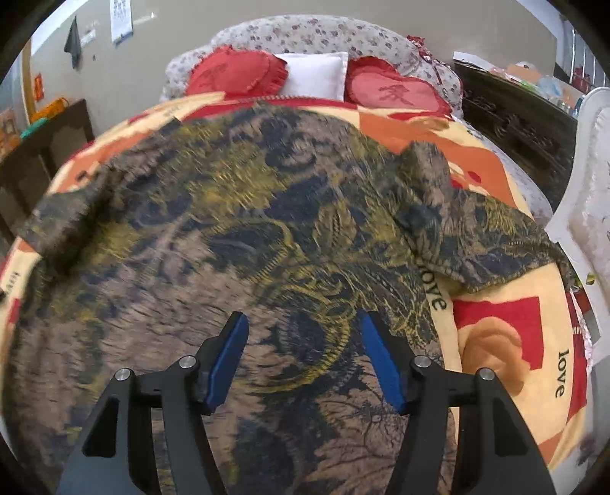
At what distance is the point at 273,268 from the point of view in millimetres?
175

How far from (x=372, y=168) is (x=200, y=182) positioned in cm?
19.2

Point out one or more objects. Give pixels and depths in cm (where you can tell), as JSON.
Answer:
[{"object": "white pillow", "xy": [312, 78], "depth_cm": 62.5}, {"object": "dark floral shirt", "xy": [236, 237], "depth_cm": 19.3}, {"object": "white upholstered chair", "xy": [588, 190]}]

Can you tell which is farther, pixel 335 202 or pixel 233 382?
pixel 335 202

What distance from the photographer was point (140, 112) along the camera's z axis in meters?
1.018

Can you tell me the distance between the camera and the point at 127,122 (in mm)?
410

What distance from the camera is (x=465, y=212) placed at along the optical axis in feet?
0.809

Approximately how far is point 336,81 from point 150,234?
0.795m

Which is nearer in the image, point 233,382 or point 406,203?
point 233,382

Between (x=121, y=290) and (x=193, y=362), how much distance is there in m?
0.152

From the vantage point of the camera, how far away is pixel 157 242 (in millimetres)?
192

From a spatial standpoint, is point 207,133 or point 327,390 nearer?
point 327,390

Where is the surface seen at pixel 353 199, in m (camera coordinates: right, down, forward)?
(0.045, -0.053, 0.215)

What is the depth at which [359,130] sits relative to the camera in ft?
0.944

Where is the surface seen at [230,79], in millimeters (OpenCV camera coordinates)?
(-242, -566, 569)

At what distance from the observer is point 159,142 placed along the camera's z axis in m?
0.271

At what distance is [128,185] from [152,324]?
0.212 meters

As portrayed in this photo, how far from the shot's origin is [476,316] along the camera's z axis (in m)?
0.184
